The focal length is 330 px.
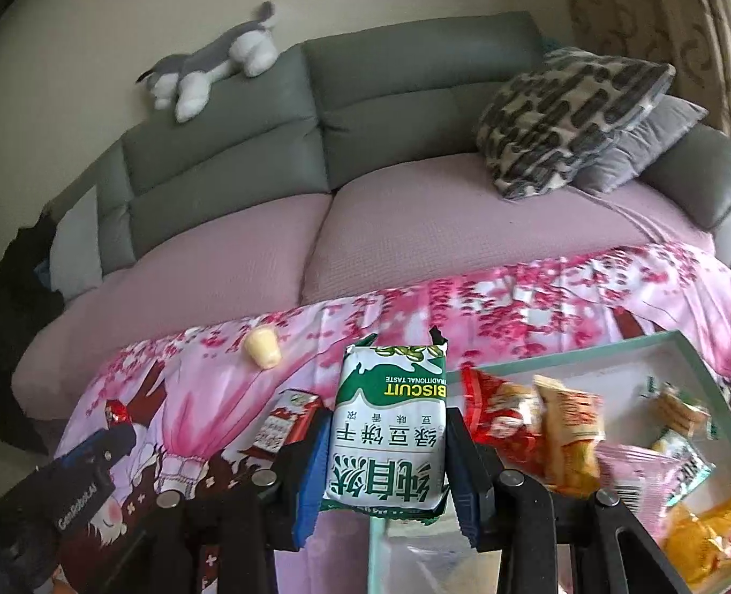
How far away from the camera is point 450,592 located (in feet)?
0.41

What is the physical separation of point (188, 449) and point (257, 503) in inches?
11.57

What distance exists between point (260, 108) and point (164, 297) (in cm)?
65.4

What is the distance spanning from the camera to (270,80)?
0.85m

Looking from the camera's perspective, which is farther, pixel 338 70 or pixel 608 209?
pixel 338 70

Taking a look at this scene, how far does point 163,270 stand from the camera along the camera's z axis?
0.73 m

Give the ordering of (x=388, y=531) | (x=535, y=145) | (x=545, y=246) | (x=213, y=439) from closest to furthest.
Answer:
(x=388, y=531), (x=213, y=439), (x=545, y=246), (x=535, y=145)

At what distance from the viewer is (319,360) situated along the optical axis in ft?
1.11

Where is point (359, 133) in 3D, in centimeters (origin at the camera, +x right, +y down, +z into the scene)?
(-2.2, -46.9, 85.9)

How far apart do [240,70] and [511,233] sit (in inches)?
40.26

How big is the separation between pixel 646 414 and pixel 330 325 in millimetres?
342

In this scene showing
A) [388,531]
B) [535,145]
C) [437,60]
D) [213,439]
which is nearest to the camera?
[388,531]

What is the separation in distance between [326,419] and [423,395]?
0.04 metres

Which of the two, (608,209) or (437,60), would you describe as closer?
(608,209)

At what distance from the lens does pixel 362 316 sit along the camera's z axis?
0.38m

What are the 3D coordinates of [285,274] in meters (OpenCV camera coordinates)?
(-0.141, -0.041, 0.574)

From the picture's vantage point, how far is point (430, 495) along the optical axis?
8.8 centimetres

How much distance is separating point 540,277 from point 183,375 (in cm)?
45.8

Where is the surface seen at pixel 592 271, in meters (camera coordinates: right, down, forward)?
(0.278, -0.038, 0.337)

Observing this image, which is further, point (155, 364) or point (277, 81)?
point (277, 81)

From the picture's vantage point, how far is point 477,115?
31.18 inches

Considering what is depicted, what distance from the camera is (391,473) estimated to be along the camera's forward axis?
0.09 m

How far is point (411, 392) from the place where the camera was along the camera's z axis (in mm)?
111
